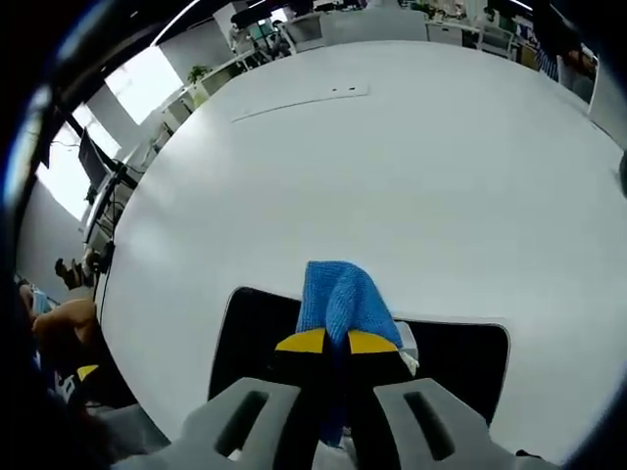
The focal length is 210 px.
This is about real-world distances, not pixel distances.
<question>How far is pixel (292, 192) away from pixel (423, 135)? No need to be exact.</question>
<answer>0.17 metres</answer>
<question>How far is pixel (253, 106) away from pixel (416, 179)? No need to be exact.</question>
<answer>0.39 metres</answer>
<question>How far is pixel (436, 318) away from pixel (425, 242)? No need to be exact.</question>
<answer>0.06 metres</answer>
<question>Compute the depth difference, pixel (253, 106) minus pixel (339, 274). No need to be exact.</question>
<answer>0.25 metres</answer>
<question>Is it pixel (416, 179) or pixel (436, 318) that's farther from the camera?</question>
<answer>pixel (416, 179)</answer>
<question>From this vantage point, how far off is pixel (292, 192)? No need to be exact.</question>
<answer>0.21 metres</answer>
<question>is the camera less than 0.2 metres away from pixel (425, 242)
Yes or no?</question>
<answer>yes</answer>
